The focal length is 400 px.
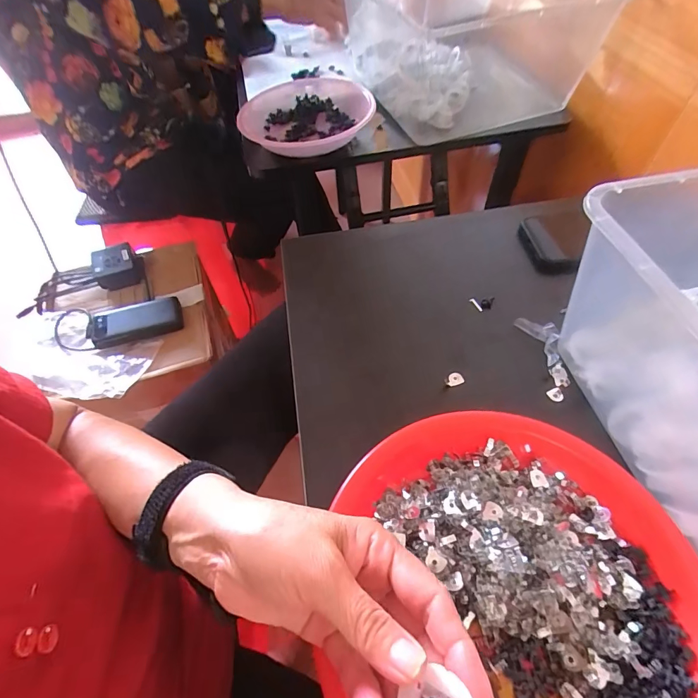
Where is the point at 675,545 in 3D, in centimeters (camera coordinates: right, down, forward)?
(21.1, 12.7, 25.7)

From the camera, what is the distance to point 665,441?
28.6cm

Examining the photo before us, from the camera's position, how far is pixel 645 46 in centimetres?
54.9

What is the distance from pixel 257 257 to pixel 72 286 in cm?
44.3

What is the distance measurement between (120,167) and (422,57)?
0.577m

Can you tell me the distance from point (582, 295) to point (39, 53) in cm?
85.0

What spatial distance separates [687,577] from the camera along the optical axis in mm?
247

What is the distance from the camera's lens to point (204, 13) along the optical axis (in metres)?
0.514

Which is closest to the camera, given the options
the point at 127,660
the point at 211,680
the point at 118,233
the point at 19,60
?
the point at 127,660

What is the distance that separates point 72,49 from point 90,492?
28.64 inches

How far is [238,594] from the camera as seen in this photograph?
202 millimetres

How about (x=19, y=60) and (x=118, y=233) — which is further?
(x=118, y=233)

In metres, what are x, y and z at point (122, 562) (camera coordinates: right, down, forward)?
(-0.150, 0.142, 0.264)

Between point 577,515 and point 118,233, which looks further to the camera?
point 118,233

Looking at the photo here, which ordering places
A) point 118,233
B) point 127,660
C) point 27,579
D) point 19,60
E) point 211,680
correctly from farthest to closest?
point 118,233
point 19,60
point 211,680
point 127,660
point 27,579

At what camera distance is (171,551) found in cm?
23.2

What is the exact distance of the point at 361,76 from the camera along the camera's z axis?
0.684 m

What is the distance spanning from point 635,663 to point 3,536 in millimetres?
354

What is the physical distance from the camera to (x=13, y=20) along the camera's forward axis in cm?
58.0

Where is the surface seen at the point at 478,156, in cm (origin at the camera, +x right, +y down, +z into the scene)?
(35.3, -52.6, 108.8)

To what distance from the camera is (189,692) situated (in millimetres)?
299

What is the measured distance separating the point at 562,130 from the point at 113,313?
0.818 m

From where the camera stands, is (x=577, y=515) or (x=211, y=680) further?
(x=211, y=680)
